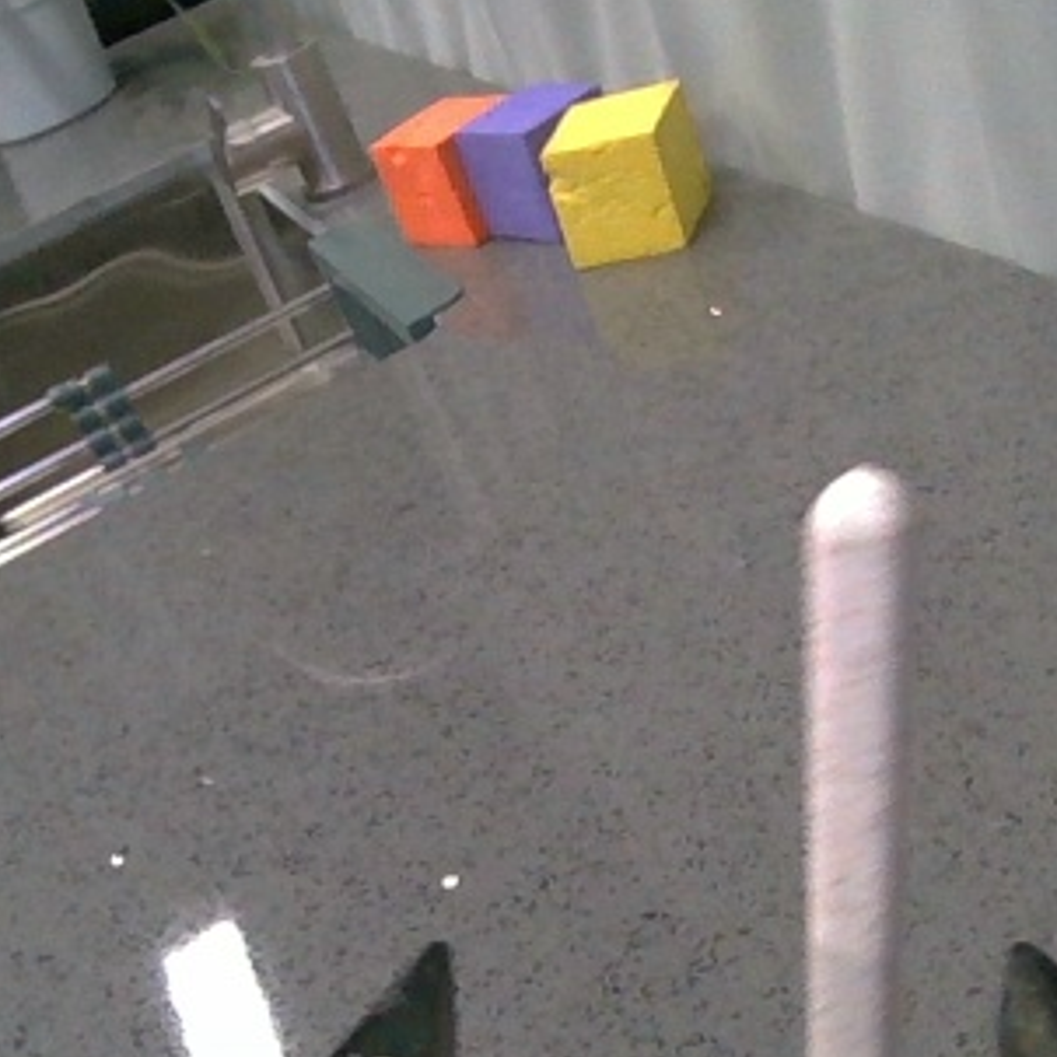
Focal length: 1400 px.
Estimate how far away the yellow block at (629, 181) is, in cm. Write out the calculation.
Actual size ≈ 7.4 cm
Endpoints: (609, 99), (647, 252)
Size in pixels = √((647 − 609)² + (252 − 99)²) = 158 px
Depth = focal length × actual size / size in pixels = 1400 × 7.4 / 158 = 65.6 cm
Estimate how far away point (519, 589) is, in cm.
49.8
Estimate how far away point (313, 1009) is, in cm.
37.3
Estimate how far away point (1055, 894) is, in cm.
32.7
